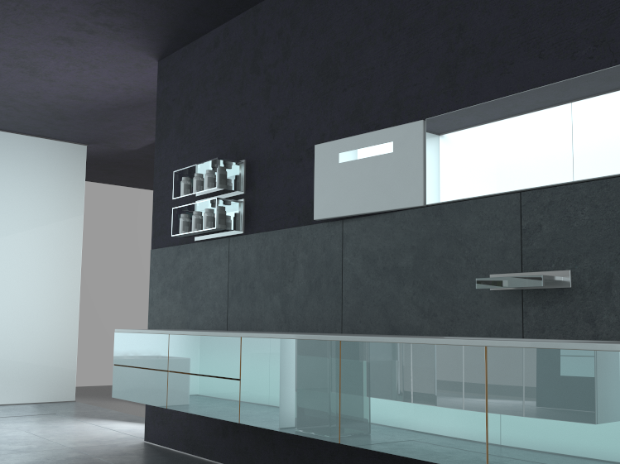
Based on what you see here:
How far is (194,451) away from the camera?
6.27 metres

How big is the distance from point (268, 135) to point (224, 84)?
0.89 m

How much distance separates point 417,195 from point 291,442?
2.07 meters

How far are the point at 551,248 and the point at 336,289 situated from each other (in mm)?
1656

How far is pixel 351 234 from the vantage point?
4945 mm

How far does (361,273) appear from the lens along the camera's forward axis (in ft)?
15.9

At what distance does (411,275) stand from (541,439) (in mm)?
1711

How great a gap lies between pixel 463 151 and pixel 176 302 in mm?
3418

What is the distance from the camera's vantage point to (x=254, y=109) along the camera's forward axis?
19.8 ft

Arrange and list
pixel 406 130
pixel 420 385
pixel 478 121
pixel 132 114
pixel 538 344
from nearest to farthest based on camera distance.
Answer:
pixel 538 344
pixel 420 385
pixel 478 121
pixel 406 130
pixel 132 114

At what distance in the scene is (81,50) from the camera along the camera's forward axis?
23.5 ft

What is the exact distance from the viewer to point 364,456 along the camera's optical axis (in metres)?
4.68

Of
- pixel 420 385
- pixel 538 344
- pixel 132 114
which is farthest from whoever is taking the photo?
pixel 132 114

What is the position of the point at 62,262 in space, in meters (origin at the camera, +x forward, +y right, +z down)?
(10.53, -3.58, 0.44)

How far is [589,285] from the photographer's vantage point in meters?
3.58

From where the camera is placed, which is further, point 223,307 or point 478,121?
point 223,307

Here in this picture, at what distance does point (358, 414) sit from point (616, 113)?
6.33 feet

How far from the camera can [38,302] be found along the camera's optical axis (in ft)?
33.7

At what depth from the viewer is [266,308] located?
18.4 feet

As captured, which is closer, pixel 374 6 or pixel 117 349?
pixel 374 6

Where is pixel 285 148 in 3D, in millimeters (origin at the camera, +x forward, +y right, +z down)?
(5641, -185, -640)

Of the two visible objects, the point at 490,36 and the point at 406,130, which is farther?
the point at 406,130

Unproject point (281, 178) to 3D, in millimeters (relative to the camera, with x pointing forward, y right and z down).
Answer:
(5649, -217, -413)
